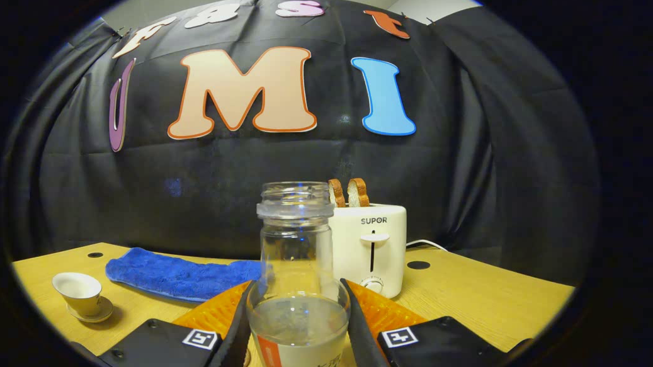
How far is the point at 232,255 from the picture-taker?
0.466 meters

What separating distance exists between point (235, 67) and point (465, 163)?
2.684ft

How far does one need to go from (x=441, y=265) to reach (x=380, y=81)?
63.0 centimetres

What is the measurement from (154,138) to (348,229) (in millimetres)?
572

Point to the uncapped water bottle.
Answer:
(297, 292)

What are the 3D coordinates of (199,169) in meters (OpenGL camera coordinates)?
(-0.324, 0.046, -0.442)

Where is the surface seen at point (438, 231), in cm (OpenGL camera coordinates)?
(37.4, -16.8, -57.4)

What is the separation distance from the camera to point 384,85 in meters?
0.566

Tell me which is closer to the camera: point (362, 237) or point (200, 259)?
point (362, 237)

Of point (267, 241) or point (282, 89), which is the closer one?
point (267, 241)

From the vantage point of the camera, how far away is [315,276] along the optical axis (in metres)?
0.092

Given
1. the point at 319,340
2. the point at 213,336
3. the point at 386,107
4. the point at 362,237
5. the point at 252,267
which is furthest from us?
the point at 386,107

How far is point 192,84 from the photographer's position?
16.89 inches

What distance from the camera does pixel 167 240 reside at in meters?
0.419

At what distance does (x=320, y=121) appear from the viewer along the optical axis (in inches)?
20.18

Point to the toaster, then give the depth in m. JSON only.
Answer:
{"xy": [369, 248], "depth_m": 0.267}

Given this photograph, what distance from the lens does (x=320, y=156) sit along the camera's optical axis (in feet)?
1.672

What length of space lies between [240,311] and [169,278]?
28.9 cm

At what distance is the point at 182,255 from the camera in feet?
1.420
